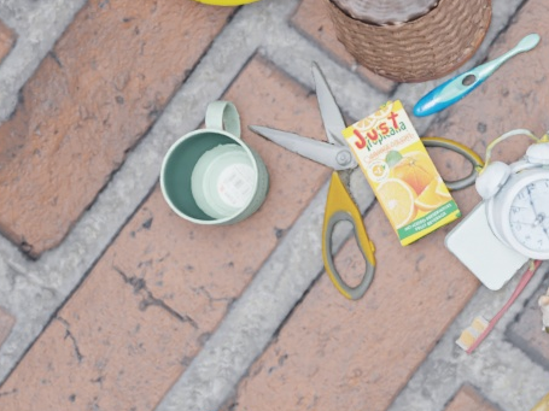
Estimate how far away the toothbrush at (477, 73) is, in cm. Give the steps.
Edge pixels: (412, 113), (540, 40)
Real size across the line of sight ≈ 13.6 cm
Size in the image = √((540 - 412)² + (113 - 40)²) = 147 px
Focal length ≈ 1110 px
Distance from the camera = focal length · real size / size in the image = 1110 · 13.6 / 147 = 102.7 cm
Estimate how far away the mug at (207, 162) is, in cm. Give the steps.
Edge pixels: (207, 107), (259, 208)
Real size across the line of sight ≈ 10.1 cm
Size in the image = √((259 - 207)² + (208 - 107)²) = 114 px
Distance from the camera = focal length · real size / size in the image = 1110 · 10.1 / 114 = 98.3 cm
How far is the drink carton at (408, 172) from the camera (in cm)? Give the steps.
Edge pixels: (369, 115), (432, 231)
Real size across the line of sight ≈ 11.8 cm
Size in the image = √((432 - 369)² + (231 - 115)²) = 132 px
Distance from the camera = focal length · real size / size in the image = 1110 · 11.8 / 132 = 99.2 cm
